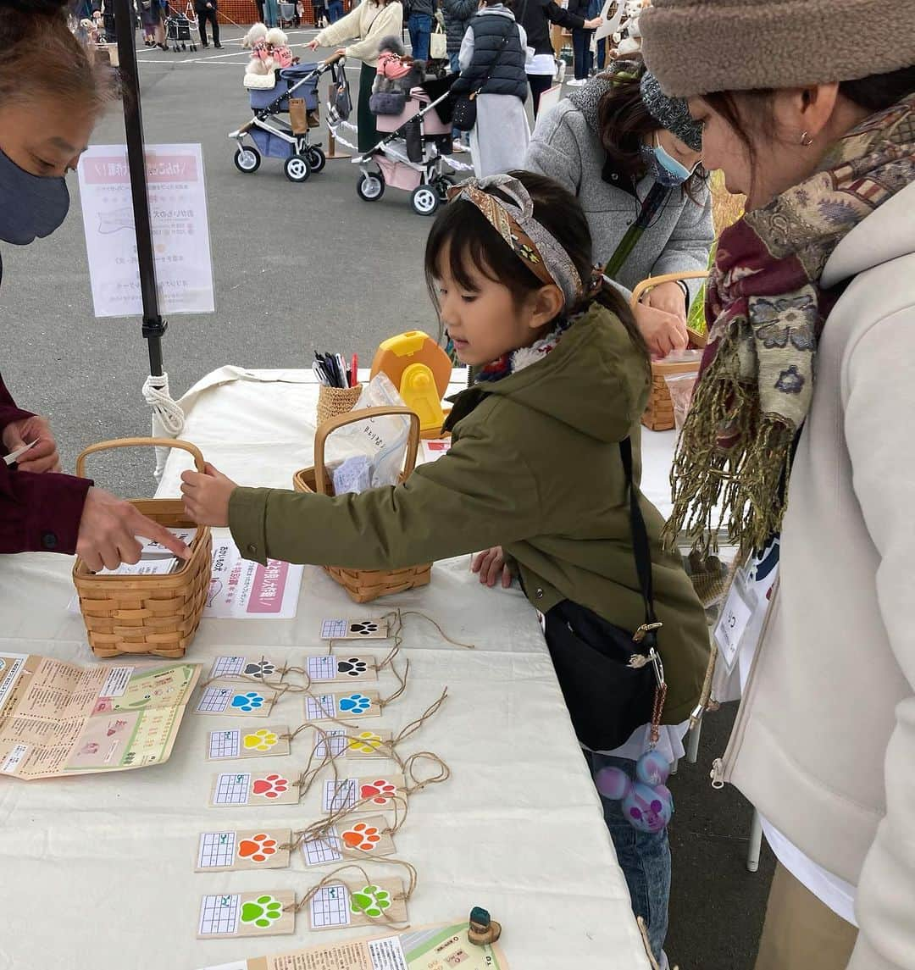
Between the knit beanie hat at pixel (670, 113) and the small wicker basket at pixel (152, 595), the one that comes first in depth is the small wicker basket.
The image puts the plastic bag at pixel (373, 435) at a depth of 6.6 ft.
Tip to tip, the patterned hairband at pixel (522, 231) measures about 0.7 ft.
